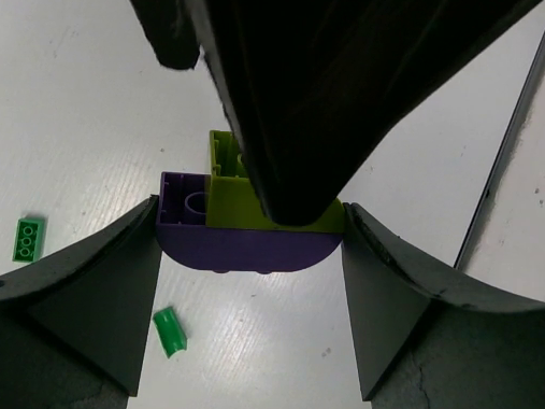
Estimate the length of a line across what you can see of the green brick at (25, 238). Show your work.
Actual size ≈ 2.0 cm
Edges: (15, 237), (42, 241)
Apparent size = √((42 − 15)² + (241 − 237)²) = 27 px
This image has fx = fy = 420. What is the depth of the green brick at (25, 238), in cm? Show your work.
Depth = focal length × actual size ÷ apparent size = 420 × 2.0 ÷ 27 = 31.1 cm
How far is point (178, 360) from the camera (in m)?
0.343
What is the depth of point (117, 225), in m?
0.116
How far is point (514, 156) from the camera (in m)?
0.390
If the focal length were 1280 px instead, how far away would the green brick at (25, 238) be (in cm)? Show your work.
Depth = focal length × actual size ÷ apparent size = 1280 × 2.0 ÷ 27 = 94.8 cm
